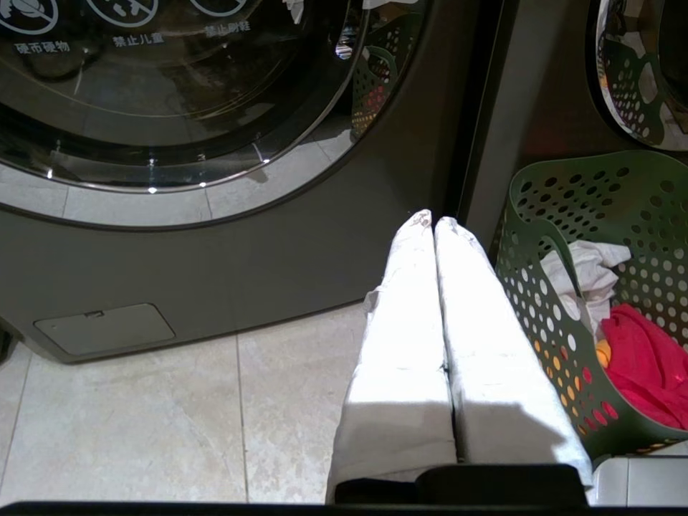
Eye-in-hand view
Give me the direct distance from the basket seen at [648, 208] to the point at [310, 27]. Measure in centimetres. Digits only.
54.9
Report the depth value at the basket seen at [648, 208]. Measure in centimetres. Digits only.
66.2
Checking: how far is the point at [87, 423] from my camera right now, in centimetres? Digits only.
75.1
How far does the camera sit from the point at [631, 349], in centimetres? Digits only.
63.6
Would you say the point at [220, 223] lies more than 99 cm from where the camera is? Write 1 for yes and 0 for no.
0
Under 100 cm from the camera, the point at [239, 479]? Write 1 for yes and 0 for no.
1
